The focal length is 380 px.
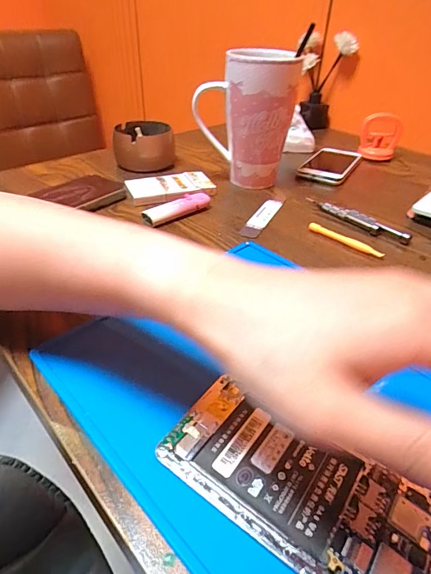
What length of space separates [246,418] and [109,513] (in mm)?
86

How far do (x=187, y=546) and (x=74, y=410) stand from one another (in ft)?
0.327

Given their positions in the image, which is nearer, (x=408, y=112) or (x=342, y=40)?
(x=342, y=40)

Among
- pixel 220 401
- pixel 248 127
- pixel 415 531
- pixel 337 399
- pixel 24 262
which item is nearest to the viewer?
pixel 337 399

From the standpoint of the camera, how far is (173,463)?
0.653 ft

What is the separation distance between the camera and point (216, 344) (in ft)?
0.482

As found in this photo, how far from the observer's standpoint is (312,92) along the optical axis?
0.735 meters

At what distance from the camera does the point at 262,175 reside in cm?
49.2

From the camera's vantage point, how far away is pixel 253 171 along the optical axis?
0.486m

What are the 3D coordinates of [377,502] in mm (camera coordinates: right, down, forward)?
(77, 103, 179)

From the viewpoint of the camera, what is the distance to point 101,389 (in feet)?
0.789

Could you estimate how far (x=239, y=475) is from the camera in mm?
195

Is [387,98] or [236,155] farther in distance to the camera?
[387,98]

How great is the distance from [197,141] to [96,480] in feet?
1.895

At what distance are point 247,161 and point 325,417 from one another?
1.359 feet

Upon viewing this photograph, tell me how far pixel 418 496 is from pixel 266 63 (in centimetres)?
41.3

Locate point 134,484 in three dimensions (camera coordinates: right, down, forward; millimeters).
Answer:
(-42, 103, 196)

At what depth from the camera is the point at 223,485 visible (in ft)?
0.622

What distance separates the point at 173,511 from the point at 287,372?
4.29 inches

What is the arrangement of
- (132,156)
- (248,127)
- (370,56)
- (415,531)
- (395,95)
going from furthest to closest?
(395,95) > (370,56) > (132,156) > (248,127) > (415,531)

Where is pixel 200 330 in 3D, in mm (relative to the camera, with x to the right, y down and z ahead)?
(-6, 17, 151)

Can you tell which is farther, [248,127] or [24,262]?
[248,127]

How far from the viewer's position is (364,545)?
165mm
